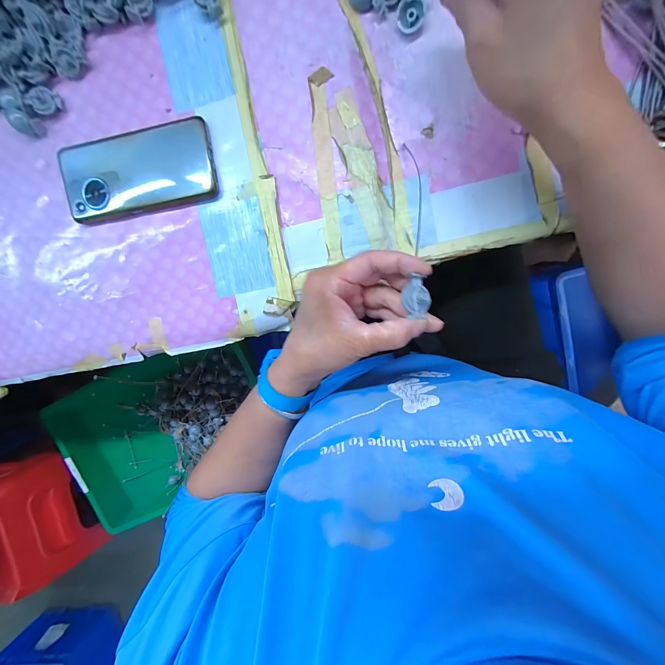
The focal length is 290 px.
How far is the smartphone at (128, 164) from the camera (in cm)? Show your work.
Opposite edges: (64, 191), (213, 156)
Physical size across the view ≈ 16.0 cm
Apparent size = √((213 - 64)² + (191 - 156)²) = 153 px
Depth = focal length · physical size / apparent size = 290 · 16.0 / 153 = 30.3 cm
